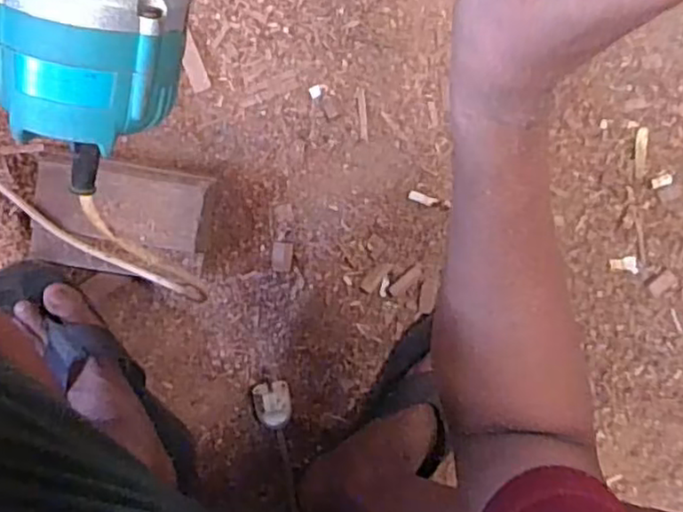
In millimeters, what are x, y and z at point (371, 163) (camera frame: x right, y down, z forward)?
(31, -98, 709)

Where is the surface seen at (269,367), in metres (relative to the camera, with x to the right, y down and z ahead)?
(-0.077, 0.118, 0.719)

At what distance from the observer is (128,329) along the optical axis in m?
0.692

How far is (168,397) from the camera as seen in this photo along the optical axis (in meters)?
0.706

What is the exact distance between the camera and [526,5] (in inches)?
9.25

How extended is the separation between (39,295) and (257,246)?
217mm

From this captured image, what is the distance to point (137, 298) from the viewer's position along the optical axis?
68.9 cm

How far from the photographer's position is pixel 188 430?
714 millimetres

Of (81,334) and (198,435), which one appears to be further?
(198,435)

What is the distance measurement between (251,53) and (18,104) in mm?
460

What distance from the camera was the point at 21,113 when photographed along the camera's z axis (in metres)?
0.240

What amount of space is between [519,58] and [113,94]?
150 mm

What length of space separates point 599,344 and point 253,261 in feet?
1.322

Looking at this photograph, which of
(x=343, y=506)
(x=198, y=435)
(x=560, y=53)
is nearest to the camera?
(x=560, y=53)

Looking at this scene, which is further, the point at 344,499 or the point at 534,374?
the point at 344,499

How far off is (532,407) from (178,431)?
445mm

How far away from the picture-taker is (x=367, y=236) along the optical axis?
0.715 metres

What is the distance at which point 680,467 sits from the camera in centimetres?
83.1

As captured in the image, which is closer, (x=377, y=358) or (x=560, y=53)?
(x=560, y=53)

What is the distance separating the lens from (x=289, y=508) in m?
0.729

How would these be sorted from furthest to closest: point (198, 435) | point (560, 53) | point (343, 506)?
1. point (198, 435)
2. point (343, 506)
3. point (560, 53)

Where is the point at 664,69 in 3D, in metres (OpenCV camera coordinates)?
(0.359, -0.208, 0.757)

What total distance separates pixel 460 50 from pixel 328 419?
0.541 m
